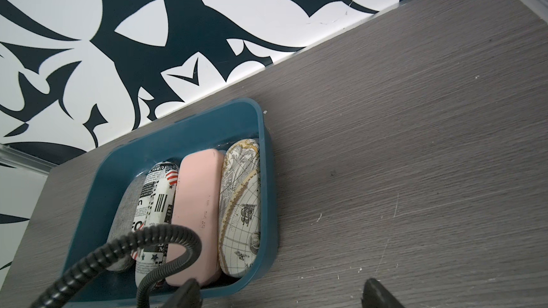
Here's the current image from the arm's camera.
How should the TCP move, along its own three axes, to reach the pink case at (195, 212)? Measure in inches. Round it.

Measured from the fingertips in the gripper's own frame, the pink case at (195, 212) lies 5 in left, 3 in down and 6 in forward.

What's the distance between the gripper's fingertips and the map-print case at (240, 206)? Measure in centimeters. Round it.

16 cm in a straight line.

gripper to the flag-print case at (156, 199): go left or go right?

For the flag-print case at (156, 199), it's left.

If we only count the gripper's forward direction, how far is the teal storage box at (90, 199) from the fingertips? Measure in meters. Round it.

Around 0.24 m to go.

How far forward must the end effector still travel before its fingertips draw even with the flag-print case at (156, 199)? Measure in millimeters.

186 mm along the approach axis.

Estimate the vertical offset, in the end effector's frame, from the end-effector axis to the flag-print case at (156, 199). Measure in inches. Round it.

For the arm to point straight at the flag-print case at (156, 199), its up/down shift in gripper coordinates is 3 in down.

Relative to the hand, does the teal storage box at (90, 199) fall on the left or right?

Left!

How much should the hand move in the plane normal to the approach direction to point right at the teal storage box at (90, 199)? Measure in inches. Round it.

The gripper should go 13 in left and 5 in down.

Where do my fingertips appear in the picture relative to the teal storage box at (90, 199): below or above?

In the picture, the fingertips are below the teal storage box at (90, 199).

